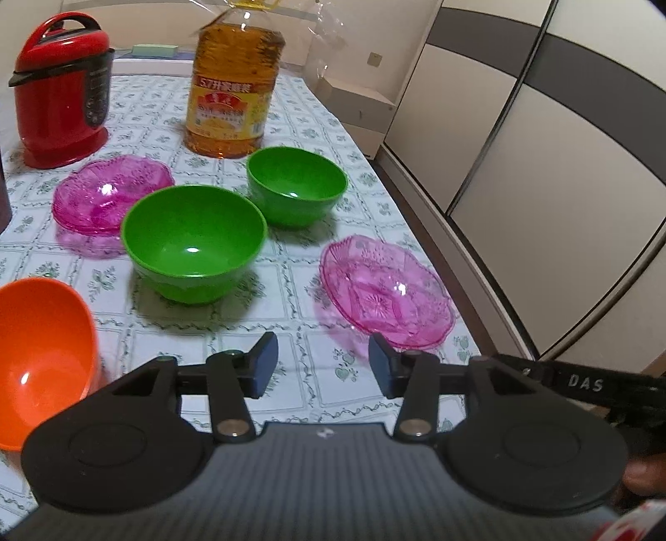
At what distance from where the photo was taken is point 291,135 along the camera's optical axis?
70.2cm

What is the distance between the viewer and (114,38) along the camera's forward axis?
108.2cm

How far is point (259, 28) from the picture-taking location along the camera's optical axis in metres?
0.429

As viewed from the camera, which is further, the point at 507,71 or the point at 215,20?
the point at 507,71

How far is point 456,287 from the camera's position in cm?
136.0

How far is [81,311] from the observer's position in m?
0.181

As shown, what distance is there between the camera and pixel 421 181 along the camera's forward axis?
1726 millimetres

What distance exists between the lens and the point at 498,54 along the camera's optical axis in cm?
108.4

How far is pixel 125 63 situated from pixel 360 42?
141.1cm

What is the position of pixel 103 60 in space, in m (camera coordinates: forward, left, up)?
(0.354, 0.393, 0.360)

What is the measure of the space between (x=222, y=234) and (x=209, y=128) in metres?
0.288

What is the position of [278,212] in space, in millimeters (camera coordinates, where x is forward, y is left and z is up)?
(406, 62, 67)

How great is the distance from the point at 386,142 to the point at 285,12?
3.762ft

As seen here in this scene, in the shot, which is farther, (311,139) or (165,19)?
(165,19)

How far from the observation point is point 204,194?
338 millimetres

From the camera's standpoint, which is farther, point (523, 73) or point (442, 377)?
point (523, 73)

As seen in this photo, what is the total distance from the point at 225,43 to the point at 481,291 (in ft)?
4.283

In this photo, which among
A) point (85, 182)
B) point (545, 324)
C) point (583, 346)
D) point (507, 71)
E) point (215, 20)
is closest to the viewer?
point (85, 182)

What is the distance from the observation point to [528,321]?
3.458ft

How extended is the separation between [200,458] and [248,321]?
0.271m

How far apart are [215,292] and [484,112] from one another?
150.2 cm

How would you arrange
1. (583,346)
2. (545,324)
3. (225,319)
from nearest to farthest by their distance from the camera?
1. (225,319)
2. (583,346)
3. (545,324)

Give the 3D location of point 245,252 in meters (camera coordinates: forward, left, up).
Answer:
(0.333, 0.086, 0.011)
